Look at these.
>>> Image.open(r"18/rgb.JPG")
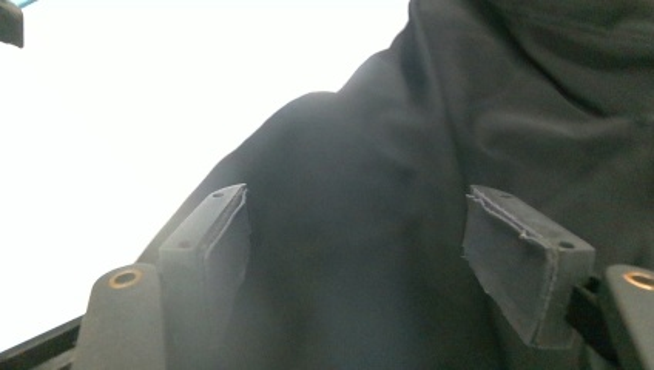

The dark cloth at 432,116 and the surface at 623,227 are 0.09 m apart.
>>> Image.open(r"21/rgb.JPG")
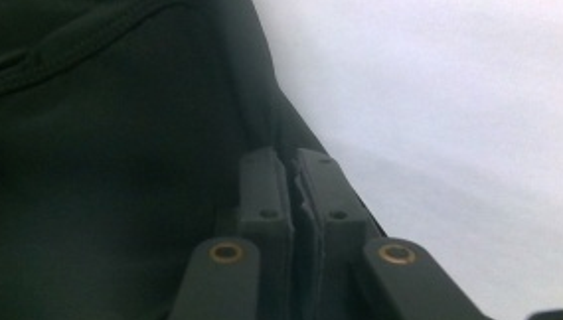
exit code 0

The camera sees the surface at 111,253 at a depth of 0.12 m.
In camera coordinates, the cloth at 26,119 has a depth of 0.14 m.
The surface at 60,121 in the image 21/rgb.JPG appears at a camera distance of 0.14 m.
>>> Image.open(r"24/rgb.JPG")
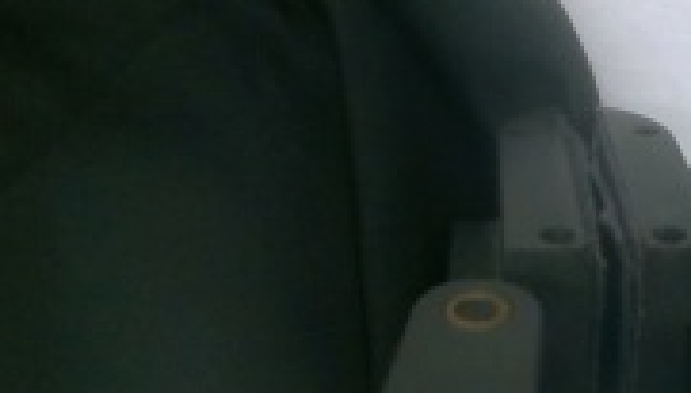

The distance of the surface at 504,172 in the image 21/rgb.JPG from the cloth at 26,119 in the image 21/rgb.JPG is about 0.15 m.
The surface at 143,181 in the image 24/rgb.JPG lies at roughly 0.15 m from the camera.
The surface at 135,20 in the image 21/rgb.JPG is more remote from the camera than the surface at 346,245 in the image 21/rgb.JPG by 0.07 m.
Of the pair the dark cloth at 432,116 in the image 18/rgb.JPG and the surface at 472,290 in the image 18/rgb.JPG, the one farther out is the dark cloth at 432,116 in the image 18/rgb.JPG.
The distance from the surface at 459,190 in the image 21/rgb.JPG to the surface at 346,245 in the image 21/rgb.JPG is 0.06 m.
